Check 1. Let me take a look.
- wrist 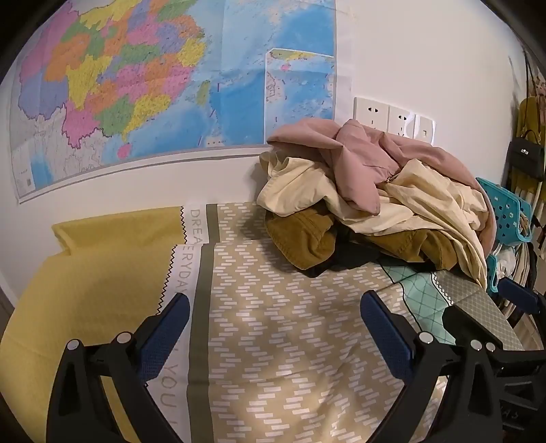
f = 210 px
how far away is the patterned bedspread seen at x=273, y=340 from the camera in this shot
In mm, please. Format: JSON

{"answer_mm": 217}

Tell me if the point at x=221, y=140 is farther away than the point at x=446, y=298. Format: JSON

{"answer": true}

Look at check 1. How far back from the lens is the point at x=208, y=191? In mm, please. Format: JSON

{"answer_mm": 410}

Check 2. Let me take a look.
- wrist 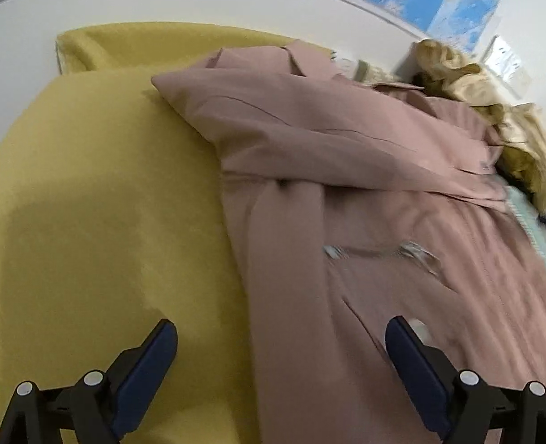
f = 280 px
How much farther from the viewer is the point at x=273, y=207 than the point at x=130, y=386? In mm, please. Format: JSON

{"answer_mm": 87}

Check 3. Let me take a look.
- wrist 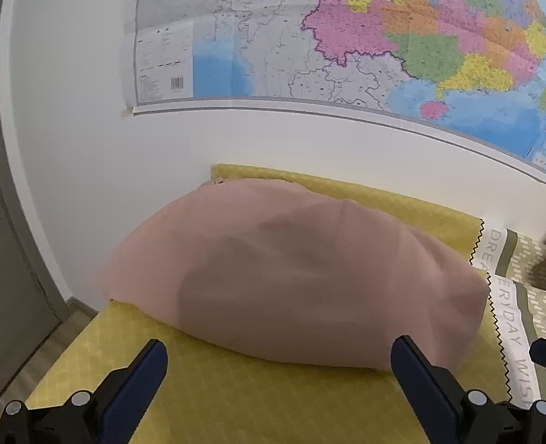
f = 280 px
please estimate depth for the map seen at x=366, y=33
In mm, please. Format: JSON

{"answer_mm": 286}

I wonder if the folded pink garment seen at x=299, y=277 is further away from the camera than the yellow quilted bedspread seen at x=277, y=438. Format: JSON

{"answer": true}

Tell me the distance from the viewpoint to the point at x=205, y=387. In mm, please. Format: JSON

{"answer_mm": 170}

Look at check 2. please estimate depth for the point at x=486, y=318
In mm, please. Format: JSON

{"answer_mm": 156}

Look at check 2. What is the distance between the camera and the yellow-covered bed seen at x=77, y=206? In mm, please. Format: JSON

{"answer_mm": 144}

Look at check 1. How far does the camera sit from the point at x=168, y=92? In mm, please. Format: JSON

{"answer_mm": 290}

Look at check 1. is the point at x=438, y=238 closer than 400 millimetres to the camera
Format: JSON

{"answer": true}

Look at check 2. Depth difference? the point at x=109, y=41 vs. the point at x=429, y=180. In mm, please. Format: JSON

{"answer_mm": 69}

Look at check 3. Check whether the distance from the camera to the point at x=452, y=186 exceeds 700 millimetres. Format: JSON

{"answer": false}

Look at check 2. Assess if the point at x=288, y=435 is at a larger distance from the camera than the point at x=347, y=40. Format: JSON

{"answer": false}

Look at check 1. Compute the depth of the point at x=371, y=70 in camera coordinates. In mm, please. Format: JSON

{"answer_mm": 304}

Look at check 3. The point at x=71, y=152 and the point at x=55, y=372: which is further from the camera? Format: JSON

{"answer": "point at x=71, y=152"}

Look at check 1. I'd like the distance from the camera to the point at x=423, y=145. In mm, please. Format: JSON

{"answer_mm": 288}

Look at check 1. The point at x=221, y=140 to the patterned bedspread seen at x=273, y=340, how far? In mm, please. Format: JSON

{"answer_mm": 342}

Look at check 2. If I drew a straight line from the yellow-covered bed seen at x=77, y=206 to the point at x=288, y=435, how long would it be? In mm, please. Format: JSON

{"answer_mm": 171}

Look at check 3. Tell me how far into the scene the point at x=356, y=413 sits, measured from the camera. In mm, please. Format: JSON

{"answer_mm": 152}

